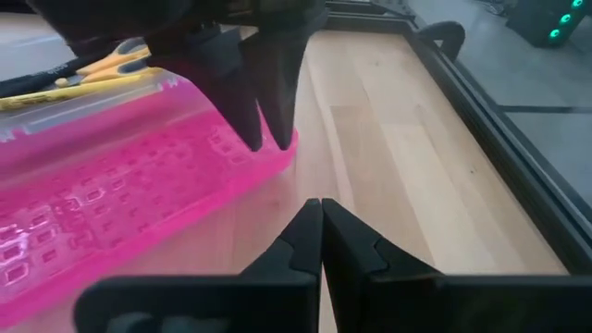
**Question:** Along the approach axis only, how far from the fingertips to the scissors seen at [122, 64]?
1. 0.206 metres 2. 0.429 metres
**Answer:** 1

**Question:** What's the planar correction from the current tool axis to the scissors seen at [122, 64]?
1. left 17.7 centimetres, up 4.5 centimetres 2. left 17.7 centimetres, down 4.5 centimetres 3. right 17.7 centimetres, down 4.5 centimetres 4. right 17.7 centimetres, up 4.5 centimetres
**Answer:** 1

